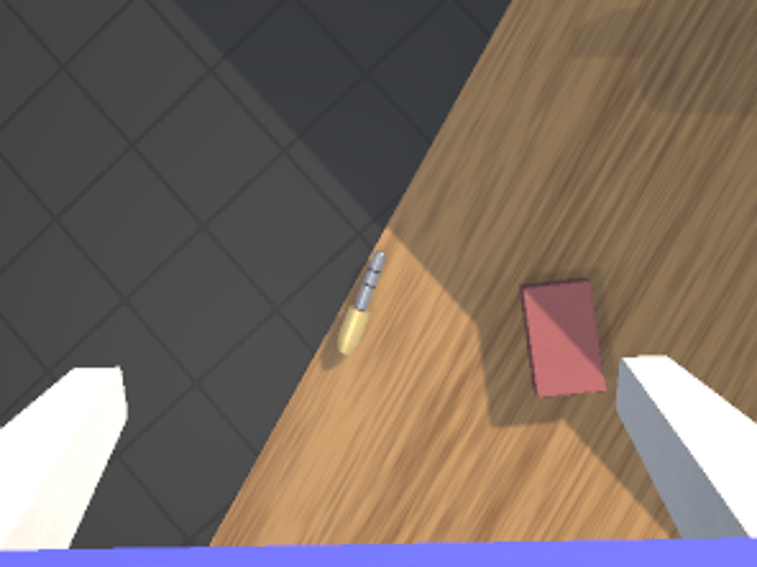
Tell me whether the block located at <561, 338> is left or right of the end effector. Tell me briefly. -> Right, that's it.
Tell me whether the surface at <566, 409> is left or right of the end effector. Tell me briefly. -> Right, that's it.
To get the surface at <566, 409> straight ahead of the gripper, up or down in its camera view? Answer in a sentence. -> Camera frame says down.
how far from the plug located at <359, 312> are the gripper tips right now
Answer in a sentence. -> I'd put it at 23.9 cm.
